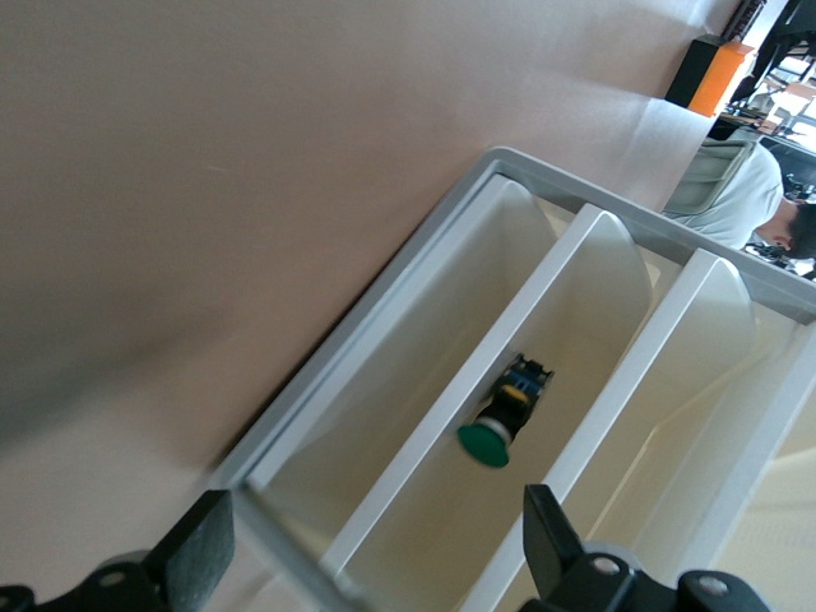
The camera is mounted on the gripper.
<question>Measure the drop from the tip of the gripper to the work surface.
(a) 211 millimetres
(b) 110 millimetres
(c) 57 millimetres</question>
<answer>(b)</answer>
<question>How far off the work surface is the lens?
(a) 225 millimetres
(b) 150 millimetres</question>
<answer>(b)</answer>
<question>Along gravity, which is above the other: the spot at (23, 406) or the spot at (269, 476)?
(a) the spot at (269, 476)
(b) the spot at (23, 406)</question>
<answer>(a)</answer>
